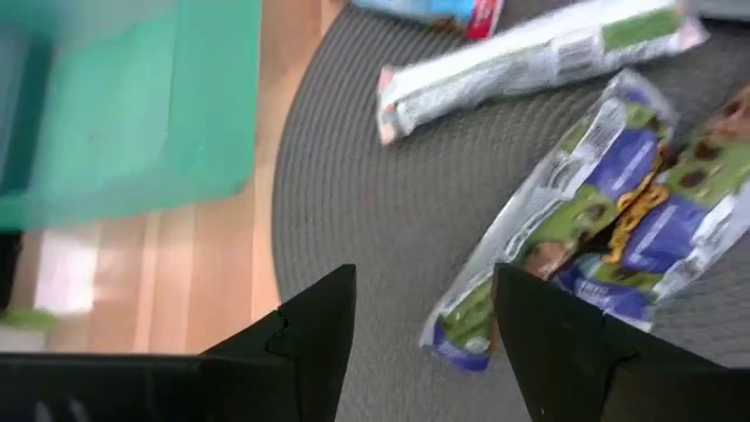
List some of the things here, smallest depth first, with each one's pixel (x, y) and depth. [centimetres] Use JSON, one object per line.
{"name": "green snack bar wrapper", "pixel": [695, 210], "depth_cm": 12.6}
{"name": "green snack bar wrapper", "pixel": [613, 152], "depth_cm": 14.2}
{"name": "white snack bar wrapper", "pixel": [577, 42], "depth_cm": 15.4}
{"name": "gray round placemat", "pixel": [409, 213], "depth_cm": 19.1}
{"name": "green plastic bin", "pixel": [149, 104], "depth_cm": 28.8}

